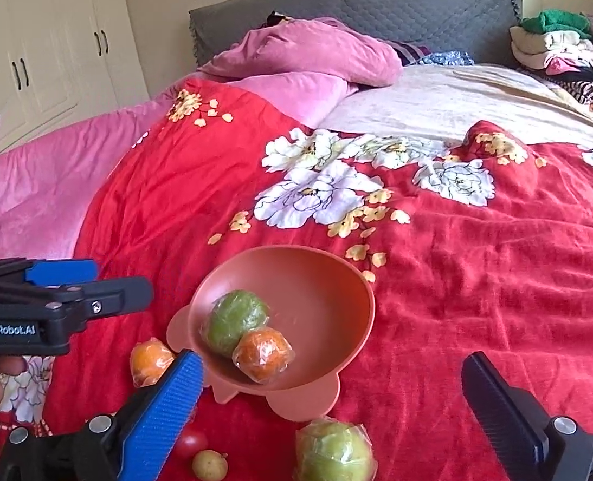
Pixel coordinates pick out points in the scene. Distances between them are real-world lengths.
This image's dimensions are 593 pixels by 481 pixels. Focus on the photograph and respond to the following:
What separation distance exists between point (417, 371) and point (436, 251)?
0.122 meters

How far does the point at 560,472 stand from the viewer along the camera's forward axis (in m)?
0.038

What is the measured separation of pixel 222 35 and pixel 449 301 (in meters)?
2.288

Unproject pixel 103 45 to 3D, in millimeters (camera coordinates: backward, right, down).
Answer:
(-1953, -1551, -1540)

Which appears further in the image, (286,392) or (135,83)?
(135,83)

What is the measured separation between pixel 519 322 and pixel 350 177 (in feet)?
0.915

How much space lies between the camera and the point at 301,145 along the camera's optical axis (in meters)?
0.551

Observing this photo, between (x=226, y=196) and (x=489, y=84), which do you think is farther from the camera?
(x=489, y=84)

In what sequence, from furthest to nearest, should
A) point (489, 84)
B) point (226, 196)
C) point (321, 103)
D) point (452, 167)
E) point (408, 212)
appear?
point (489, 84) → point (321, 103) → point (226, 196) → point (452, 167) → point (408, 212)

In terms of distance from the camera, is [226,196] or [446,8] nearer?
[226,196]

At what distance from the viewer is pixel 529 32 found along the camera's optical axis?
117.5 centimetres

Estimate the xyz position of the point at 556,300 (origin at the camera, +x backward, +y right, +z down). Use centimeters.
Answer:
(-19.1, 19.3, 4.2)

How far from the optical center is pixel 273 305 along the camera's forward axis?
27.6 cm

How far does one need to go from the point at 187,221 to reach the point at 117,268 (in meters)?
0.111

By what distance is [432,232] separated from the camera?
294 millimetres

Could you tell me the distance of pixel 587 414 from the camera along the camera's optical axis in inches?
4.65

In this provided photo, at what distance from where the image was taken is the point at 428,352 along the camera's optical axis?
0.200 meters

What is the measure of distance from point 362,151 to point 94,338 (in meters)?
0.447

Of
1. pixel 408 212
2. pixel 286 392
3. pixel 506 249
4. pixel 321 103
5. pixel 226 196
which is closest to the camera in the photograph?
pixel 286 392

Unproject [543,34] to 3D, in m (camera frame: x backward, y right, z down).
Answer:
(-1.020, 1.124, -1.023)

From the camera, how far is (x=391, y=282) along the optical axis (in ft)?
0.870

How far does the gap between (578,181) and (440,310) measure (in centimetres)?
31.4

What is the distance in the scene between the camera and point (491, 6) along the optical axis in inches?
51.17
